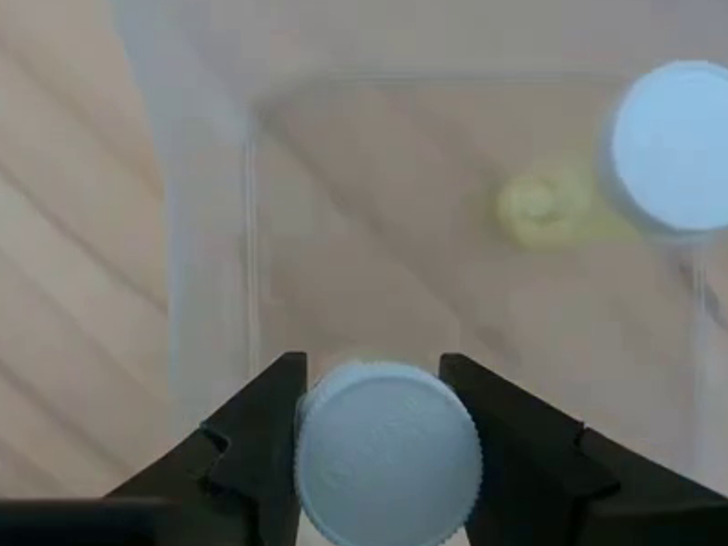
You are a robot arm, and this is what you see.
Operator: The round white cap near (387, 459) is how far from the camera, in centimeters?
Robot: 8.3 cm
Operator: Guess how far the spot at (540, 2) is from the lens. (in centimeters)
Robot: 16.1 cm
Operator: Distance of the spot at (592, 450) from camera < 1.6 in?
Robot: no
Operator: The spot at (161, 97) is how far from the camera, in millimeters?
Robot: 152 mm
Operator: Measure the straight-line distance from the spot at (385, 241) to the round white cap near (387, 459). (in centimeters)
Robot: 8.1 cm
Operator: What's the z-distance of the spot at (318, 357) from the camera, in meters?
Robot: 0.155 m
